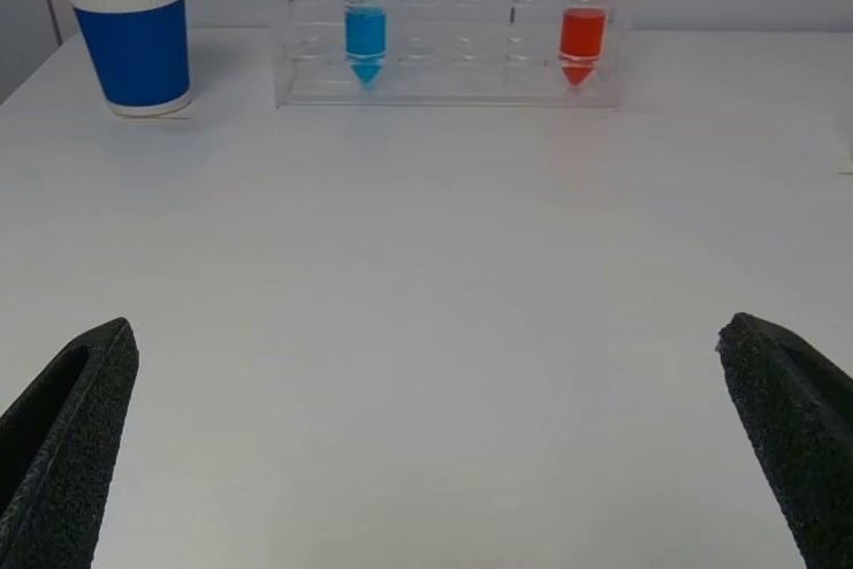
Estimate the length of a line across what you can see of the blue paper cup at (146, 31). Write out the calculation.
Physical size ≈ 6.4 cm
Edge pixels: (83, 35), (185, 30)
Size in pixels = √((185 - 83)² + (35 - 30)²) = 102 px
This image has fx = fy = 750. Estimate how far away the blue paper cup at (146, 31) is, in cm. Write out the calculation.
Depth = focal length × physical size / size in pixels = 750 × 6.4 / 102 = 47.1 cm
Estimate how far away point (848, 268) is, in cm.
36.6
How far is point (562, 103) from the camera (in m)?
0.52
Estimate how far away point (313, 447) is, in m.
0.28
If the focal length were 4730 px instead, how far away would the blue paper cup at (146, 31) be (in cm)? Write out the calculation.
Depth = focal length × physical size / size in pixels = 4730 × 6.4 / 102 = 296.8 cm
